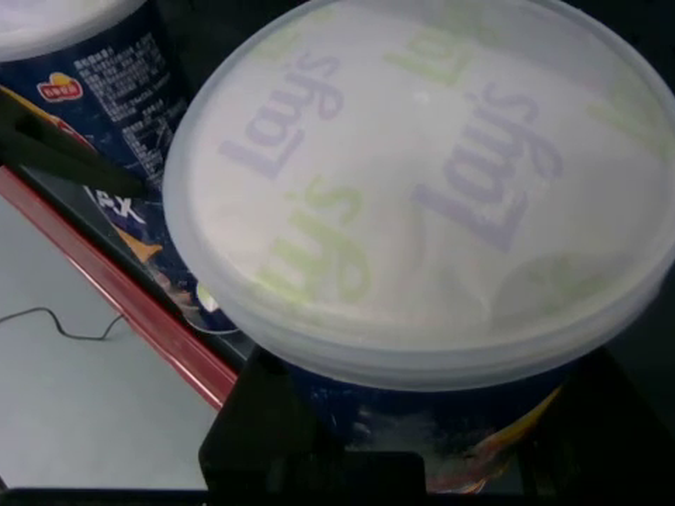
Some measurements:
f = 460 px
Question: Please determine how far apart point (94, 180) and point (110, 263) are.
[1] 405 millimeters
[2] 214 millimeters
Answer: [2]

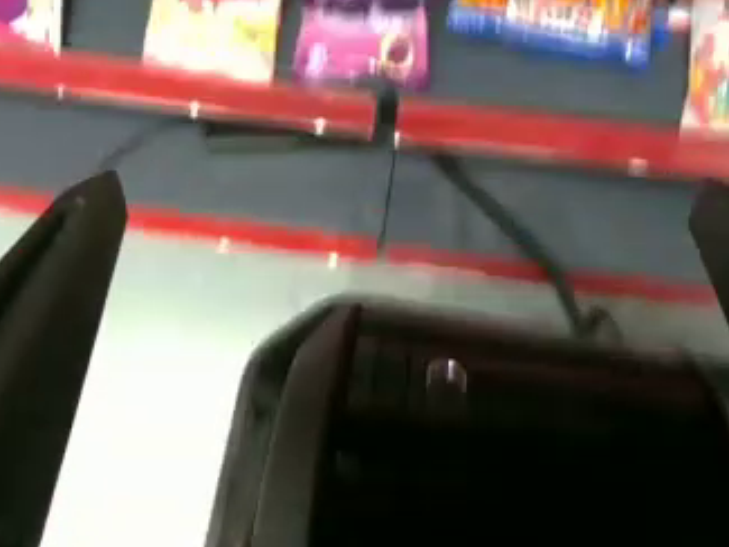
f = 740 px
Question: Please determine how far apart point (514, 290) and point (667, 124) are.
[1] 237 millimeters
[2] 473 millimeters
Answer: [2]

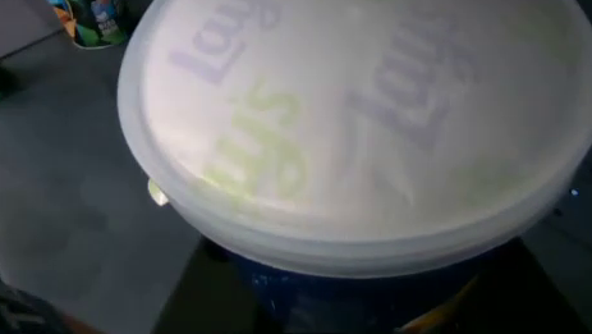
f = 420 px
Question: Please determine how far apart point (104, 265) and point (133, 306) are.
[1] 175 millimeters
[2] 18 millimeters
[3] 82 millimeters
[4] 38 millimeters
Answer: [4]

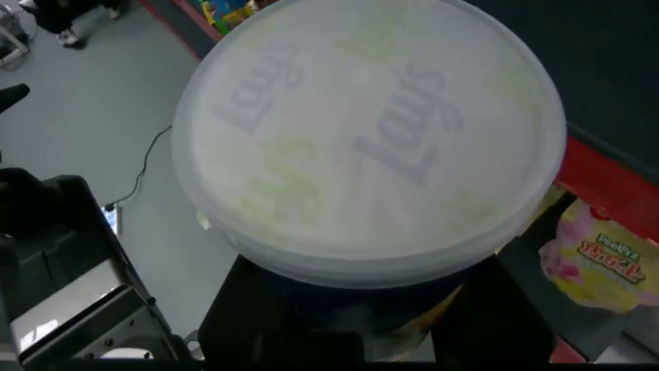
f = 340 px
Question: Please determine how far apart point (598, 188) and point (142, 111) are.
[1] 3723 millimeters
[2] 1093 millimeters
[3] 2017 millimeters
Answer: [3]

